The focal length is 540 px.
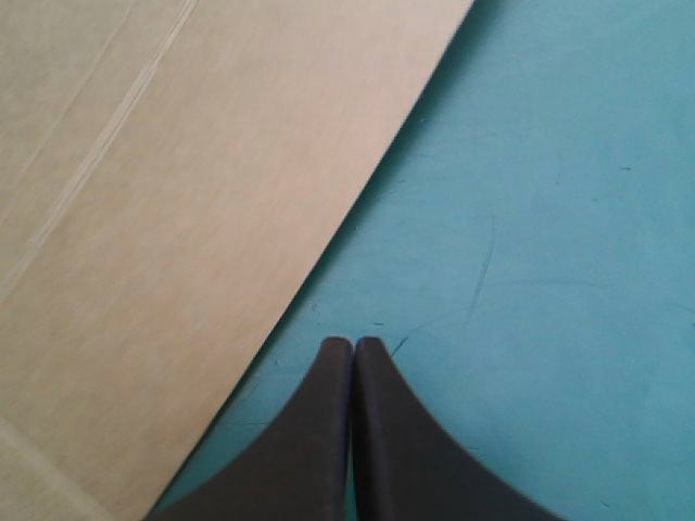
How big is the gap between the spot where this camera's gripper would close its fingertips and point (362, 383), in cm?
2.6

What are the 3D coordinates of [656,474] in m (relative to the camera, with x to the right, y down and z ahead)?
(0.106, 0.082, 0.184)

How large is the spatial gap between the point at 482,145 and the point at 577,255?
0.186 ft

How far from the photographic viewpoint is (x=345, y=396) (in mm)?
93

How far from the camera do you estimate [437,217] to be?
212 mm

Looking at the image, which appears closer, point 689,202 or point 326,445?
point 326,445

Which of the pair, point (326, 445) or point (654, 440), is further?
point (654, 440)

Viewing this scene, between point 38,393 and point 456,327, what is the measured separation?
0.508 feet

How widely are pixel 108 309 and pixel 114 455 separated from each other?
5.2 centimetres

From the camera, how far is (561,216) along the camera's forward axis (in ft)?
0.692

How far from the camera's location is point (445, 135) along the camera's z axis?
0.727 feet

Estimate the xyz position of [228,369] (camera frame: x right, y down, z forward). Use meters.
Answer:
(-0.043, 0.049, 0.196)

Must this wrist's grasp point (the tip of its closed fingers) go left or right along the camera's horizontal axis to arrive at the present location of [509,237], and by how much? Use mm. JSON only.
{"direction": "right", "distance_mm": 62}

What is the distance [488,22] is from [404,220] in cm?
9.8

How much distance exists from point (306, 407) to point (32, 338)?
0.159 meters

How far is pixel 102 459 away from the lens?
0.625 ft

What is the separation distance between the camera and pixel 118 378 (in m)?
0.197

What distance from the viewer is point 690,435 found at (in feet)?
0.612

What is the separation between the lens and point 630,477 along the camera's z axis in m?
0.184

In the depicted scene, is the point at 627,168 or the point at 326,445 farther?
the point at 627,168

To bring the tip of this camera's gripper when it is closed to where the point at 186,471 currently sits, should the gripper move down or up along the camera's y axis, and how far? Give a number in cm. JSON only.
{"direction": "down", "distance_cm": 5.2}

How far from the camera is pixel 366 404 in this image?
9.0cm

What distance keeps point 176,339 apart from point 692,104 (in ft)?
0.739

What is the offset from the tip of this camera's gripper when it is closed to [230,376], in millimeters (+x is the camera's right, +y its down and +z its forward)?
(-43, 19, 73)

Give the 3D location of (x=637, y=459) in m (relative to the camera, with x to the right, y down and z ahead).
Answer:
(0.100, 0.077, 0.186)
